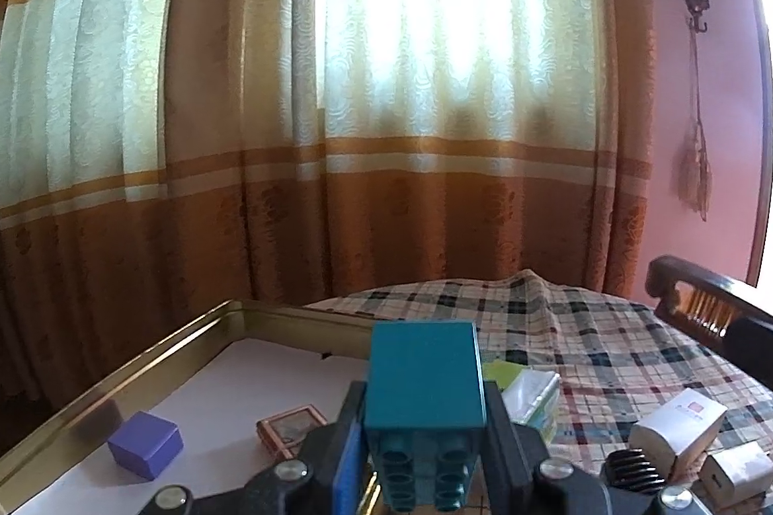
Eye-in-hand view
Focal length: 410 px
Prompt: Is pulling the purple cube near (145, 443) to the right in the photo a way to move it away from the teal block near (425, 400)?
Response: No.

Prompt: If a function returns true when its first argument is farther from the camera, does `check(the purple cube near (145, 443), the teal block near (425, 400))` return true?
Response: Yes.

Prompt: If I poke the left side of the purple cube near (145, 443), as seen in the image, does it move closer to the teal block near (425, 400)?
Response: Yes.

